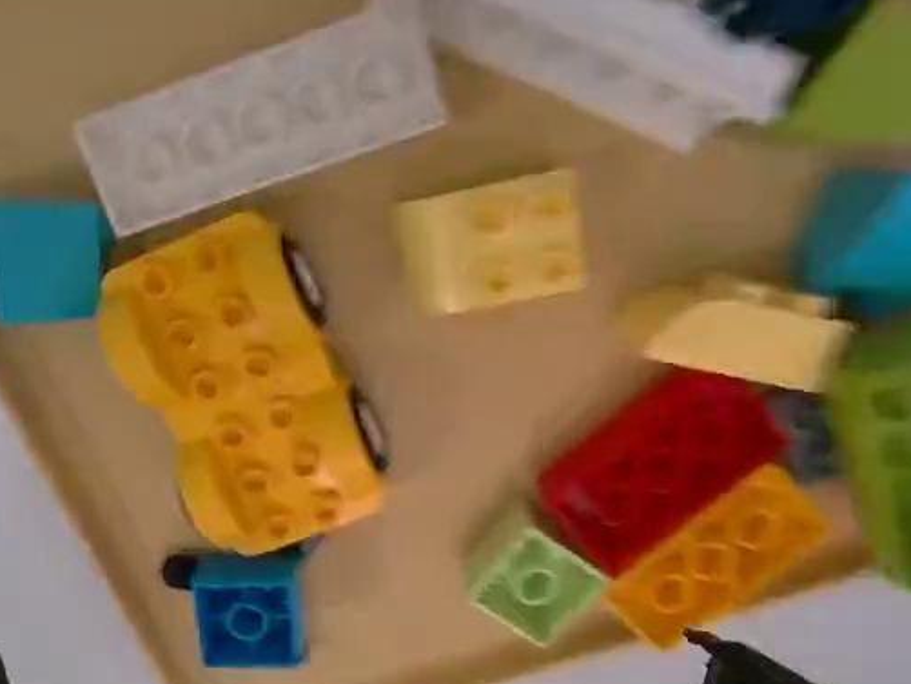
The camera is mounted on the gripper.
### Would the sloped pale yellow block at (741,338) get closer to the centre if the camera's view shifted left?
no

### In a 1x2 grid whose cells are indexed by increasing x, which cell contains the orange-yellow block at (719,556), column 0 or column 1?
column 1

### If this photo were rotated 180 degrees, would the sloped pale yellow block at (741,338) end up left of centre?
yes

